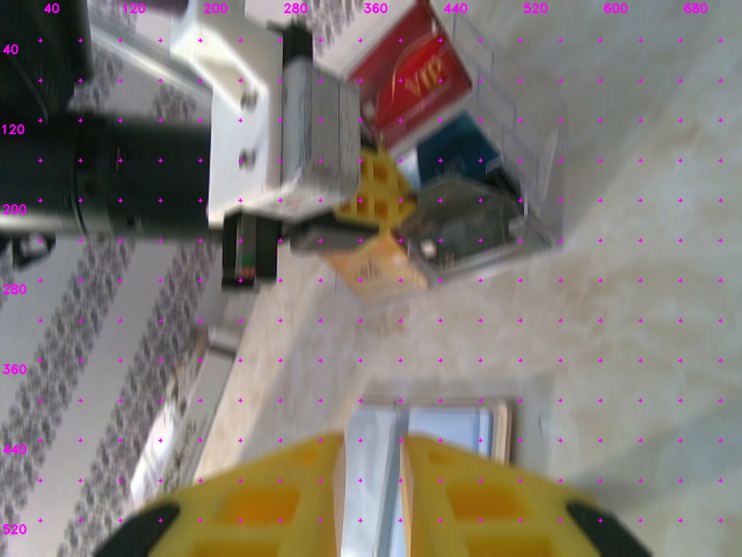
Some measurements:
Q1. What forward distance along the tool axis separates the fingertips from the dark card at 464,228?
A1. 18.9 cm.

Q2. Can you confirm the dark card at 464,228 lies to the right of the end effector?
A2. Yep.

